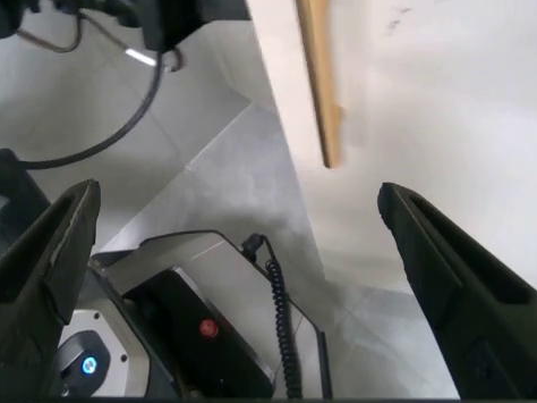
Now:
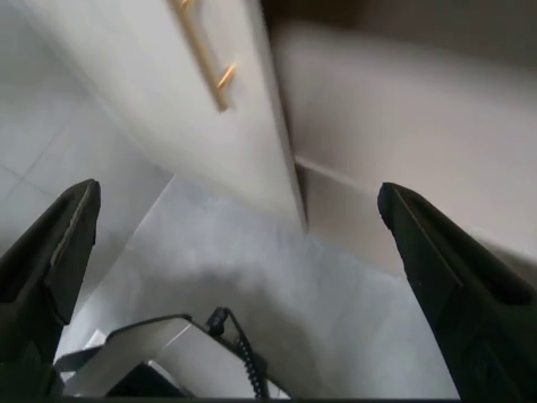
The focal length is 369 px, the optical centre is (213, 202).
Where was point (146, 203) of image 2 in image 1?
[215, 126]
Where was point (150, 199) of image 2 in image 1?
[219, 122]
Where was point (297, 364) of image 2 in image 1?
[339, 302]
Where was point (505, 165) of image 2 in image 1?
out of view
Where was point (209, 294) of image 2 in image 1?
[260, 222]
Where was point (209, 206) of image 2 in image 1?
[276, 140]
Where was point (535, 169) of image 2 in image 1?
out of view
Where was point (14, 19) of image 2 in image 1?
out of view
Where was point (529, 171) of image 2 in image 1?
out of view
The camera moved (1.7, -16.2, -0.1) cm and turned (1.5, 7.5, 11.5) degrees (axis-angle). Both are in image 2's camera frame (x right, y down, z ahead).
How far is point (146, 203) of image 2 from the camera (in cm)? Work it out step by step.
Same point in image 1: (215, 126)
Lens distortion: small
Without the rotation = (215, 126) rotated by (-1.5, -7.5, -11.5) degrees = (153, 141)
Parallax in y = 141 - 203 = -62 px
Pixels from centre = 141 - 202 = -61 px
Depth = (focal length * move down - pixels from centre * move ahead) / parallax = (369 * (-16.2) - (-61) * (-0.1)) / (-62) = (-5977.8 - 6.1) / (-62) = -5983.9 / (-62) = 96.5 cm
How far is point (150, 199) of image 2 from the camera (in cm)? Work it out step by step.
Same point in image 1: (219, 122)
Lens distortion: small
Without the rotation = (219, 122) rotated by (-1.5, -7.5, -11.5) degrees = (156, 137)
Parallax in y = 137 - 199 = -62 px
Pixels from centre = 137 - 202 = -65 px
Depth = (focal length * move down - pixels from centre * move ahead) / parallax = (369 * (-16.2) - (-65) * (-0.1)) / (-62) = (-5977.8 - 6.5) / (-62) = -5984.3 / (-62) = 96.5 cm
